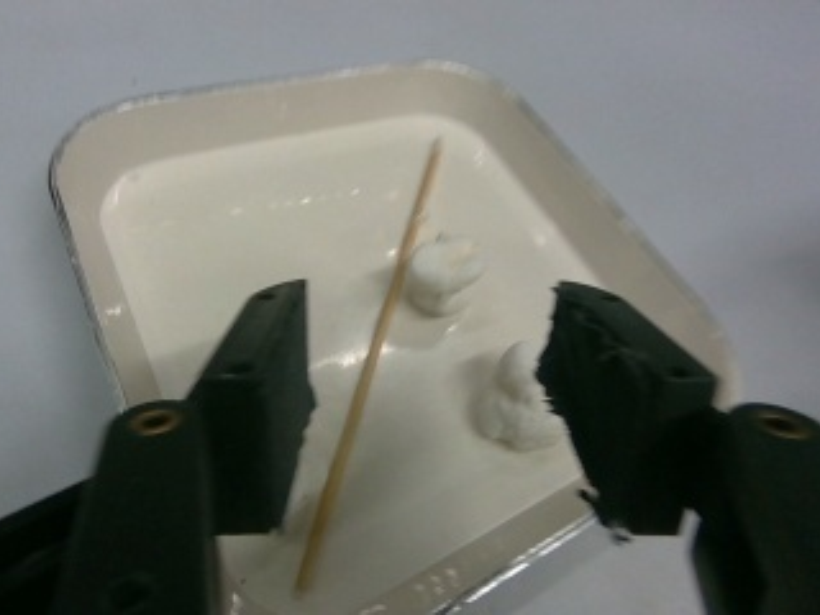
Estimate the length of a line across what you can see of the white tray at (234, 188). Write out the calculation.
Actual span ~ 15.4 cm
Edge pixels: (270, 83), (525, 562)
Span in the image = sqrt((525 - 270)**2 + (562 - 83)**2) = 543 px
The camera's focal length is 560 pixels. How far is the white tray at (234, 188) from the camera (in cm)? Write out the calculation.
Depth = focal length * actual span / span in the image = 560 * 15.4 / 543 = 15.9 cm
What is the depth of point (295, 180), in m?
0.18
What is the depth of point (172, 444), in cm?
6.6
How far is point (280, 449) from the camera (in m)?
0.08
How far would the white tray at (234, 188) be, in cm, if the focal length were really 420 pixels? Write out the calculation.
Depth = focal length * actual span / span in the image = 420 * 15.4 / 543 = 11.9 cm
